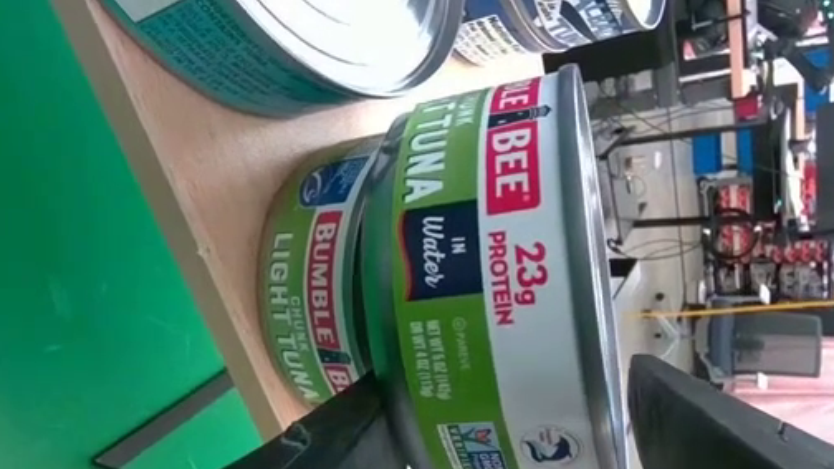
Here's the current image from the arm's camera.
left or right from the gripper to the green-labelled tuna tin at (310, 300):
Left
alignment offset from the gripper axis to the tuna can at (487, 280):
Left 10 mm, then up 27 mm
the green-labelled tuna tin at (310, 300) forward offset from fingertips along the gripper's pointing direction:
10 mm
